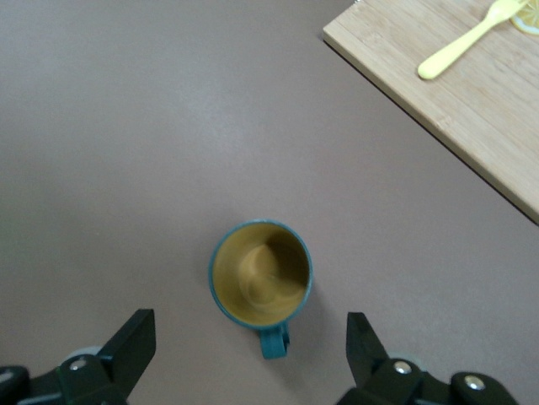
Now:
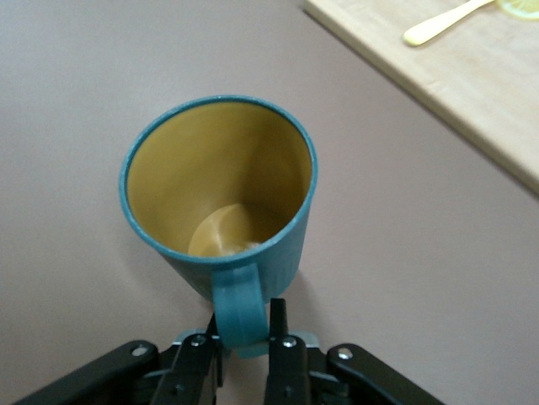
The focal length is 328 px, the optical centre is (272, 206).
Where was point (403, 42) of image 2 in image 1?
[417, 76]
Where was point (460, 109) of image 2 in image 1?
[466, 143]
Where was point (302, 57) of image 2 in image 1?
[326, 95]
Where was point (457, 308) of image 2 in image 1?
[455, 316]
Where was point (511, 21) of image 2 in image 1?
[523, 39]
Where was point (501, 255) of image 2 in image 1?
[494, 272]
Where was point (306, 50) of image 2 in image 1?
[328, 86]
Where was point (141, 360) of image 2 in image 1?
on the gripper
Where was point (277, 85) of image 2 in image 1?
[306, 127]
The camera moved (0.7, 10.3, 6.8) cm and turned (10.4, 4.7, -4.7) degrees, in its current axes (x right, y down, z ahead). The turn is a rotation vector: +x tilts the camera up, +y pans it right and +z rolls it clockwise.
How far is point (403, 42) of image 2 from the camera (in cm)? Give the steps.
In image 1: (417, 76)
Lens distortion: small
Without the rotation = (417, 76) rotated by (-10.4, -4.7, 4.7) degrees = (387, 154)
Parallax in y = 154 − 42 = 112 px
Pixels from centre = 154 − 206 = -52 px
Depth = (focal length × move down − pixels from centre × move ahead) ÷ parallax = (328 × 10.3 − (-52) × 6.8) ÷ 112 = (3378.4 − (-353.6)) ÷ 112 = 3732 ÷ 112 = 33.3 cm
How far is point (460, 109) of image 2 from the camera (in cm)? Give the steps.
In image 1: (466, 143)
Lens distortion: small
Without the rotation = (466, 143) rotated by (-10.4, -4.7, 4.7) degrees = (431, 219)
Parallax in y = 219 − 109 = 110 px
Pixels from centre = 219 − 206 = 13 px
Depth = (focal length × move down − pixels from centre × move ahead) ÷ parallax = (328 × 10.3 − 13 × 6.8) ÷ 110 = (3378.4 − 88.4) ÷ 110 = 3290 ÷ 110 = 29.9 cm
